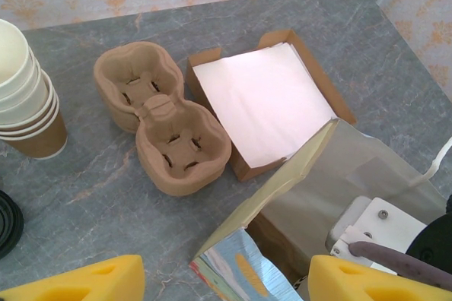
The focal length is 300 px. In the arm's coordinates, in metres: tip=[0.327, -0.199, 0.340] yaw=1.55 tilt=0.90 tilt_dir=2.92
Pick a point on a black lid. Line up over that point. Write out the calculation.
Black lid: at (1, 213)
Going straight down, the gripper lands at: (170, 288)
Error right in the picture ~ -0.202 m
Error up in the picture ~ 0.080 m
Picture right, in the arm's axes = (cos(yaw), sin(yaw)) = (cos(1.55), sin(1.55)) = (0.021, 1.000)
Picture up, in the arm's axes = (-sin(yaw), cos(yaw)) = (-1.000, 0.021)
Move = error right * picture right + error up * picture up = -0.202 * (0.021, 1.000) + 0.080 * (-1.000, 0.021) = (-0.084, -0.200) m
New position = tip + move = (0.327, -0.199) + (-0.084, -0.200) = (0.243, -0.399) m
Length of the move = sqrt((-0.084)**2 + (-0.200)**2) = 0.217 m
Lined up already (within 0.02 m)? 0.217 >= 0.02, so no
